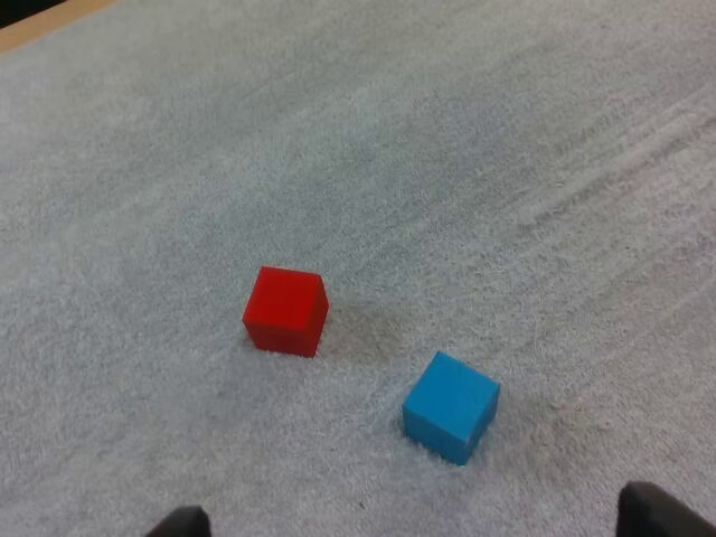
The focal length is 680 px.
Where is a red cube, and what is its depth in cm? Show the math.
Location: (286, 308)
Edges: (279, 351), (291, 271)
Apparent size = sqrt((291 - 279)**2 + (351 - 271)**2) = 81 px
Actual size ~ 4.2 cm
Distance from the camera = focal length * actual size / apparent size = 680 * 4.2 / 81 = 35.3 cm
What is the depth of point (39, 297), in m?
0.370
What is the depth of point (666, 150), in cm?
44.1
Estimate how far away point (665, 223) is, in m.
0.409
